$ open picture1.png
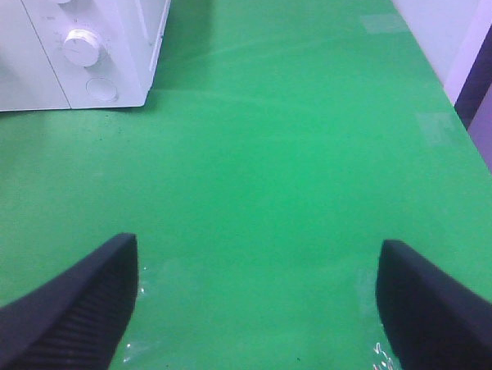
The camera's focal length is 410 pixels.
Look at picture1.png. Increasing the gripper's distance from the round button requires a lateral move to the right.
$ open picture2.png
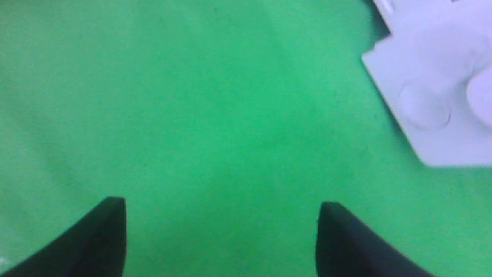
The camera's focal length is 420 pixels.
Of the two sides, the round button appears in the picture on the right.
